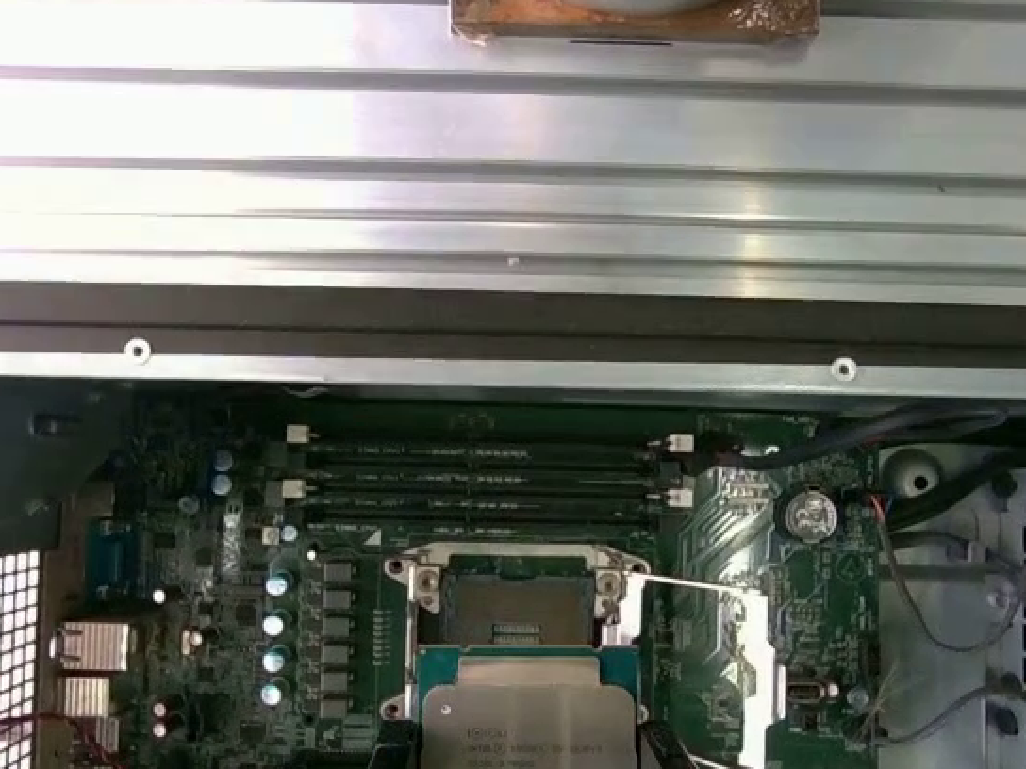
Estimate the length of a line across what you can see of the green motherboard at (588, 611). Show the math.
Actual span ~ 30.3 cm
Endpoints: (80, 611), (876, 611)
Span in pixels = 876 - 80 = 796 px
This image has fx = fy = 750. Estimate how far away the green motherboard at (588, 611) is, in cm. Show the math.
Depth = focal length * actual span / span in pixels = 750 * 30.3 / 796 = 28.5 cm
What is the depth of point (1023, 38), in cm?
31.9
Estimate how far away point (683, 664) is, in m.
0.29
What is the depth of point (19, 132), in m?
0.31
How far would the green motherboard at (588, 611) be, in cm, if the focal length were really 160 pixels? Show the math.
Depth = focal length * actual span / span in pixels = 160 * 30.3 / 796 = 6.1 cm
